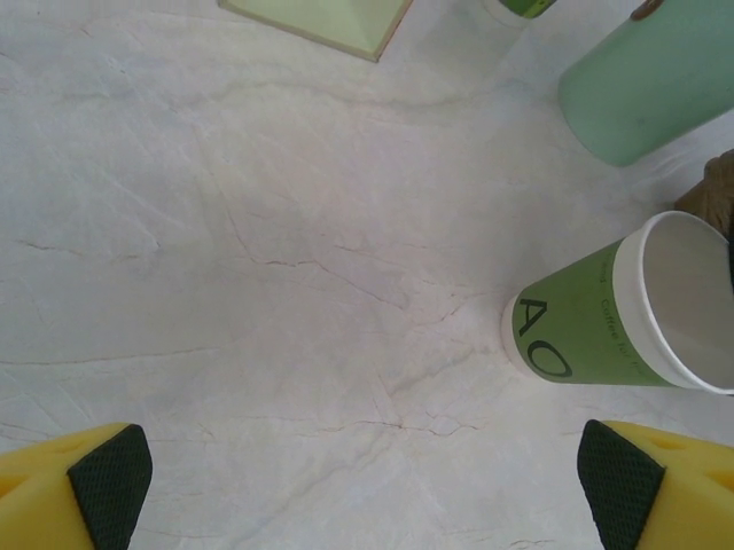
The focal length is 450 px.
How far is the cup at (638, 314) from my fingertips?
The gap is 0.160 m.
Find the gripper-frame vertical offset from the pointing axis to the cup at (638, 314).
You'd move 0.029 m down.
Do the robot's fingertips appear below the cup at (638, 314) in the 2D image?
Yes.
